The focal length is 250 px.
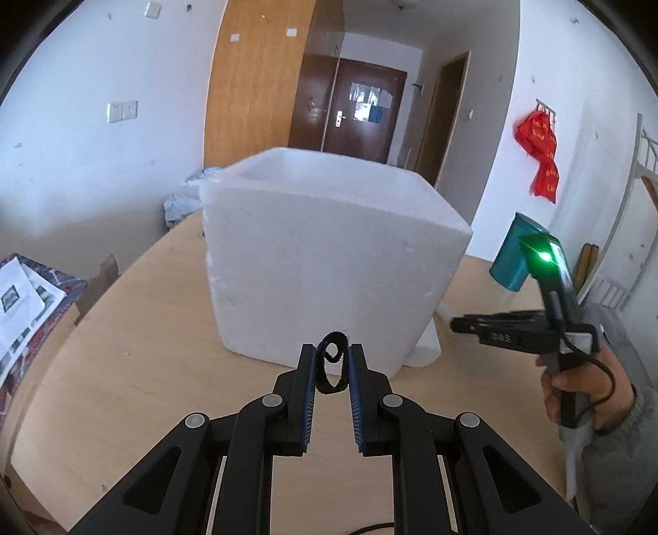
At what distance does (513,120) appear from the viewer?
3.288 feet

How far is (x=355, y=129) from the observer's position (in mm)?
3353

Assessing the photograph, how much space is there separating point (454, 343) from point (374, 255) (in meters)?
0.209

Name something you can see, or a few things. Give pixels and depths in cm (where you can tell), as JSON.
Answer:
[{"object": "small black looped strap", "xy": [331, 366]}, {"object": "round pale wooden table", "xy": [123, 370], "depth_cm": 17.4}, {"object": "big white styrofoam box", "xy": [329, 255], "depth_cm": 15.0}]

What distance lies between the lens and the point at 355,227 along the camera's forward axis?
138mm

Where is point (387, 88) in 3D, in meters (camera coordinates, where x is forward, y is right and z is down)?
(2.898, 0.866, -2.997)

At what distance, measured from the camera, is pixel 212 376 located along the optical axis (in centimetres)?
20.1

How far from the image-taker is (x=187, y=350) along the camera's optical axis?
0.215 m

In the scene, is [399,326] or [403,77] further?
[403,77]

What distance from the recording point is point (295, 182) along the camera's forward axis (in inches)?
10.69

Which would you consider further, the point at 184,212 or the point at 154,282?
the point at 184,212

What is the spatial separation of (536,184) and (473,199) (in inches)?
20.12

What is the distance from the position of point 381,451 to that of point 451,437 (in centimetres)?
2.3

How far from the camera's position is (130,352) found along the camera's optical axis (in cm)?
19.3

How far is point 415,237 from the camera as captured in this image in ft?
0.450

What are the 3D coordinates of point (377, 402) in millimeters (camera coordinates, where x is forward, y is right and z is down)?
(81, 16, 41)

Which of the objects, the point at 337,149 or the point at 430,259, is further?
the point at 337,149

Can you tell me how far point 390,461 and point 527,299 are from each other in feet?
1.511
